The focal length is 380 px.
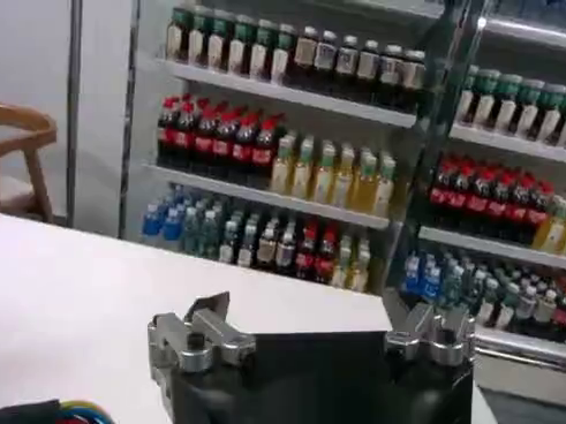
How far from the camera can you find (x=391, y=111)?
1.256 m

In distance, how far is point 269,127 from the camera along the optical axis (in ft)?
4.412

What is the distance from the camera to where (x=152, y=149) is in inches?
56.43

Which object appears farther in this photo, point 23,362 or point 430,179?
point 430,179

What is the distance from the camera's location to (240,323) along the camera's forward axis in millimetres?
511

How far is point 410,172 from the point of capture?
3.981 ft

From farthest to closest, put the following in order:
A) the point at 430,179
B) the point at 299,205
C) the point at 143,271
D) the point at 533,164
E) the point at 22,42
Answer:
1. the point at 22,42
2. the point at 533,164
3. the point at 299,205
4. the point at 430,179
5. the point at 143,271

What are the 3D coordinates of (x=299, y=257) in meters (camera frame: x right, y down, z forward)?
(0.061, 0.169, 1.415)

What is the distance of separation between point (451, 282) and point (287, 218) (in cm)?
67.9

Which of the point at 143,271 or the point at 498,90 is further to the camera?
the point at 498,90

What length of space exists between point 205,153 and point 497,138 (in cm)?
99.5

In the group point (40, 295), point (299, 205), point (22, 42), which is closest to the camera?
point (40, 295)

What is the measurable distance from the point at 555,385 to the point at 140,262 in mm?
1500

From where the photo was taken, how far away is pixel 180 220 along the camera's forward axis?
144.7 centimetres

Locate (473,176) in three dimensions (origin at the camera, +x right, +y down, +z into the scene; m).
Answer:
(0.666, -0.123, 1.304)

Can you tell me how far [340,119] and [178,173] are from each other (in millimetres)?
716

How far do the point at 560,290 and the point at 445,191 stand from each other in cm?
63.3

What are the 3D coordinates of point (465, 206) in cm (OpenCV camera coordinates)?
(64.5, -1.8, 132.0)

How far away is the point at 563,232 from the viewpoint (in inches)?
51.28

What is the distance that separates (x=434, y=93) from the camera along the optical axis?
44.43 inches

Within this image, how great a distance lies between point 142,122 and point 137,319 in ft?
3.687

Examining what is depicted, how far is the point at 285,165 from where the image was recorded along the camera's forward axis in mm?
1344

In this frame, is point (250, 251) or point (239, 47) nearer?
point (239, 47)
